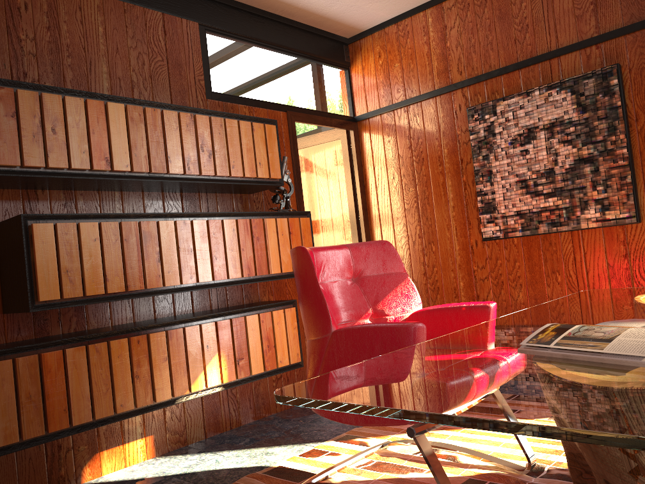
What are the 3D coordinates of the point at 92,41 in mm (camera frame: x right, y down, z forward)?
(-1159, -1010, 2859)

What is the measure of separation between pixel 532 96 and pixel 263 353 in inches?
85.5

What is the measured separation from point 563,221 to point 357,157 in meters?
1.62

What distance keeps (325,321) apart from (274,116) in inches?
80.3

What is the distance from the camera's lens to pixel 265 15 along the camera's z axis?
3.74 metres

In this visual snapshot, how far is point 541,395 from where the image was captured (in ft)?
2.90

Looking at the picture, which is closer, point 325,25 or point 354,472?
point 354,472

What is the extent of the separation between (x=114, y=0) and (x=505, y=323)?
256 cm

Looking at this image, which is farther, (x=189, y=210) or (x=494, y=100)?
(x=494, y=100)

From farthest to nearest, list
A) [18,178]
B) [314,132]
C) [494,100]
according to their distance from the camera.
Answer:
[314,132] → [494,100] → [18,178]

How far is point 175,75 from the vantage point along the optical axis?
3200 millimetres

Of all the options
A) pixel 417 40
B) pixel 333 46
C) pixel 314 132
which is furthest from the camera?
pixel 314 132

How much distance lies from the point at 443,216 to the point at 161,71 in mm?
2031

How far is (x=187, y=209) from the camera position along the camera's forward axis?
316 centimetres

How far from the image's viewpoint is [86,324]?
269 centimetres

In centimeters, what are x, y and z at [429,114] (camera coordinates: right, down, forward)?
(74, -88, 394)

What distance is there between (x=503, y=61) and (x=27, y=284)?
2.95 m

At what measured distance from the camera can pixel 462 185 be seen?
149 inches

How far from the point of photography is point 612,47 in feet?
10.3

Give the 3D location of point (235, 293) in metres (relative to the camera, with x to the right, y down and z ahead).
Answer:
(-0.51, 0.30, 3.34)

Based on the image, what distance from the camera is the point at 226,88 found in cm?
349

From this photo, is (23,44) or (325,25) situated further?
(325,25)

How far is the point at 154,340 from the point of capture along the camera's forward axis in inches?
102
